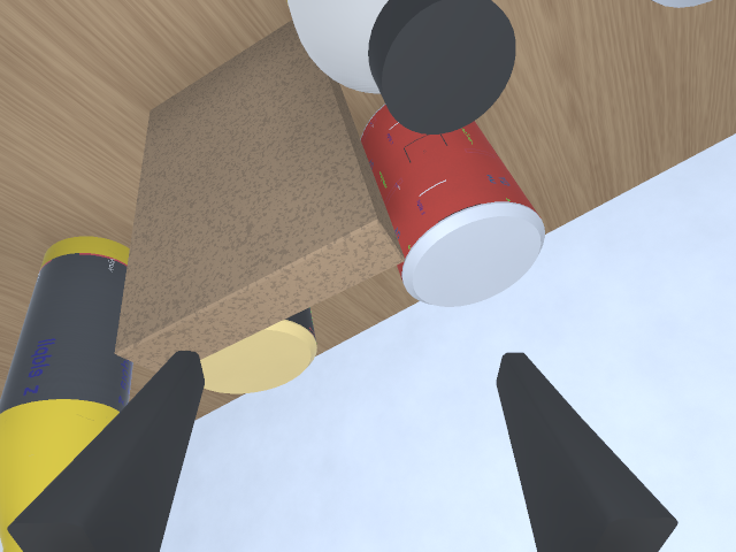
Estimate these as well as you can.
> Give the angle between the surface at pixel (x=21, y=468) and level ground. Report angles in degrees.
Around 66°.
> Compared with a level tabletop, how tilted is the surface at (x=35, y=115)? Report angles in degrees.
Around 0°.
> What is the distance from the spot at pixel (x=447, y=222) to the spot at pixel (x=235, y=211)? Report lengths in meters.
Around 0.092m.
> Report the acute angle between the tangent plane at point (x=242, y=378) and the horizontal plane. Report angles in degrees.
Around 0°.
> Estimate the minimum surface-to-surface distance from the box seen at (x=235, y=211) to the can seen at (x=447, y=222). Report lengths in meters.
Around 0.044m.
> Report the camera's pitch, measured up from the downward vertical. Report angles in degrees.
Around 52°.
